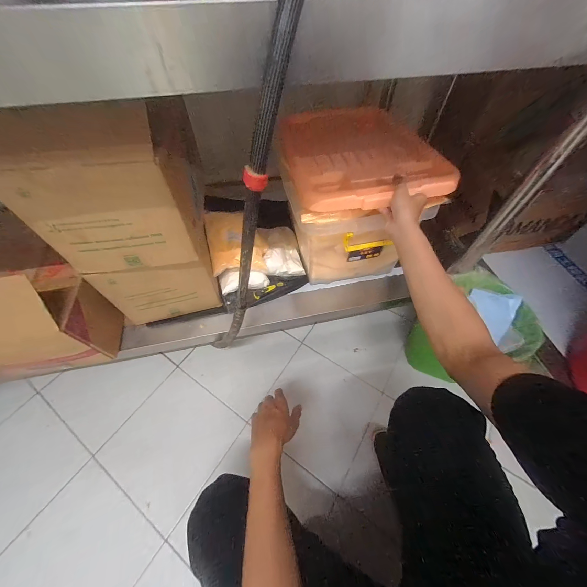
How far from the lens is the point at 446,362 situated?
15.75 inches

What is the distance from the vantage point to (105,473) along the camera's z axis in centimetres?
67.7

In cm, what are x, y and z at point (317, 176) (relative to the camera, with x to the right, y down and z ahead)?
(5.7, -27.6, 58.5)

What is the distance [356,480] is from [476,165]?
1021 mm

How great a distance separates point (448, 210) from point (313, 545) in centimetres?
105.4

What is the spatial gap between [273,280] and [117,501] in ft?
2.472

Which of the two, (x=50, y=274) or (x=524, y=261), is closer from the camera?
(x=50, y=274)

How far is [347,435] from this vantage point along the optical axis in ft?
2.321

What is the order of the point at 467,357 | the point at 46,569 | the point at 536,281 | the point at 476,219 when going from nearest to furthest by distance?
the point at 467,357 → the point at 46,569 → the point at 476,219 → the point at 536,281

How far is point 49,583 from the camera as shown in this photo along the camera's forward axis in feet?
1.820

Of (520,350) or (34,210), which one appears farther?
(520,350)

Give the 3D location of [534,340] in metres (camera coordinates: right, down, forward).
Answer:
(0.600, 0.116, 0.613)

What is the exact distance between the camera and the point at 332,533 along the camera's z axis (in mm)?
572

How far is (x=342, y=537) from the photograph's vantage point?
56.7 centimetres

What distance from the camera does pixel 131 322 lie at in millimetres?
712

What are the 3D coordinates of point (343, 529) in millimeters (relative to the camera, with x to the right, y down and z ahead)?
(118, 552, 578)

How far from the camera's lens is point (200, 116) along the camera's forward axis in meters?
0.652

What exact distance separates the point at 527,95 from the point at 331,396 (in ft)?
3.197

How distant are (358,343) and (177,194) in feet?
2.371

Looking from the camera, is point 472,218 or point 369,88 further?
point 472,218

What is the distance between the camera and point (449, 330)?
40.1cm

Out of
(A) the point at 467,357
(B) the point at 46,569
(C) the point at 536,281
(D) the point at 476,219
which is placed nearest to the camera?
(A) the point at 467,357

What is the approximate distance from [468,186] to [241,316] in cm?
88.1
